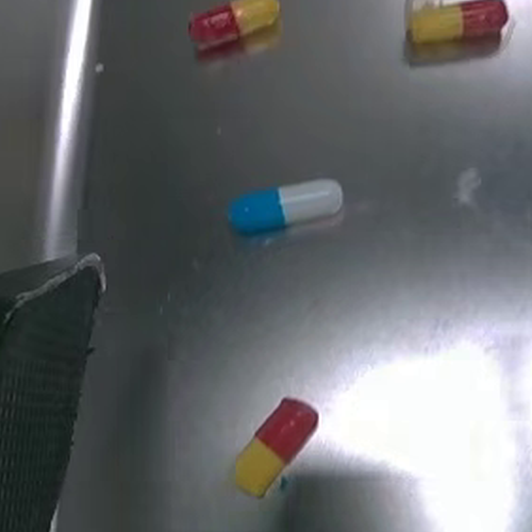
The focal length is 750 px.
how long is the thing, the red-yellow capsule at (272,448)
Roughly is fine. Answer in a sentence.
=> The real-world length of the red-yellow capsule at (272,448) comes to approximately 2 cm.
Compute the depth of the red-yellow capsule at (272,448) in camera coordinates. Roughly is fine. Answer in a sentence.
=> The red-yellow capsule at (272,448) is at a depth of 13 cm.
